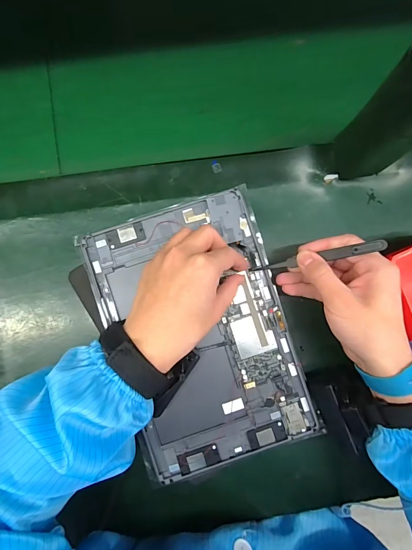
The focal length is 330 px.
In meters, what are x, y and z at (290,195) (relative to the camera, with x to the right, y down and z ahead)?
(0.090, -0.085, 0.360)

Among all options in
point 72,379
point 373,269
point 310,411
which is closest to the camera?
point 72,379

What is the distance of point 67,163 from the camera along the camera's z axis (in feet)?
1.18

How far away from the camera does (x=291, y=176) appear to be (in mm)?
359

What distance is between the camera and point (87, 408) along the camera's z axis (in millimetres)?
218

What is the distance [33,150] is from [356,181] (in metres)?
0.36

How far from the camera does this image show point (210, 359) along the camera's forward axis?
12.88 inches

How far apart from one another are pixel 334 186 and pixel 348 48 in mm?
149

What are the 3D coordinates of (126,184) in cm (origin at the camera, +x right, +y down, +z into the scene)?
(-8.6, -9.6, 34.8)

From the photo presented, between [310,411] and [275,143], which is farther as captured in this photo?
[275,143]

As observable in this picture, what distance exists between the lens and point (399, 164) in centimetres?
36.6

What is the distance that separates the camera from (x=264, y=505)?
362 millimetres

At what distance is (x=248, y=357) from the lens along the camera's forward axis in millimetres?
325

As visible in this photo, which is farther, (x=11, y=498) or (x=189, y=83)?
(x=189, y=83)

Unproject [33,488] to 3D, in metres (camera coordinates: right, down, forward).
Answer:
(-0.126, 0.155, 0.228)

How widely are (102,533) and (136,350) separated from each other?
0.20m

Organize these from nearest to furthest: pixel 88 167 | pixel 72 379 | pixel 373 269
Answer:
pixel 72 379 → pixel 373 269 → pixel 88 167

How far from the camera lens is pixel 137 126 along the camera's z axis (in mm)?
376

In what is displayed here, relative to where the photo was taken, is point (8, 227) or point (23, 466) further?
point (8, 227)

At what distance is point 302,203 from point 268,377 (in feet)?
0.62

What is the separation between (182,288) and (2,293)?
0.23 meters

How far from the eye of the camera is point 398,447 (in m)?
0.28

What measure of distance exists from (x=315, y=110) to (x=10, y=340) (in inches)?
16.11
